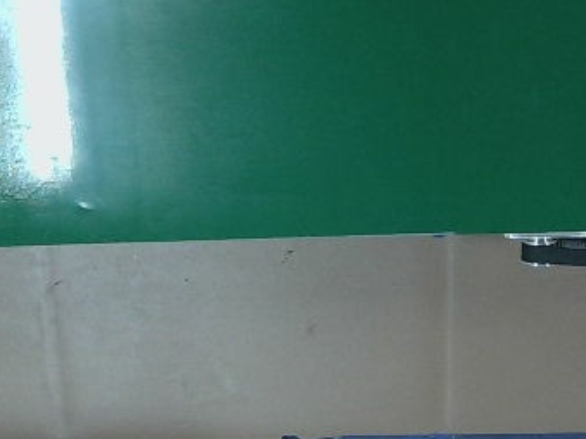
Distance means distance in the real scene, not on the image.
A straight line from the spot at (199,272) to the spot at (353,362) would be 0.112 m long.
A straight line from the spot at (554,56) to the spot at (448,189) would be 0.084 m long.
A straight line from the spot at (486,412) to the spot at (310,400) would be 0.114 m long.
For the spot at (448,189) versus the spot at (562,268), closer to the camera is the spot at (448,189).
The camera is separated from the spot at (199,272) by 0.511 m.
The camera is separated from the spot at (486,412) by 0.511 m.
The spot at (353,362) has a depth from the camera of 0.513 m.
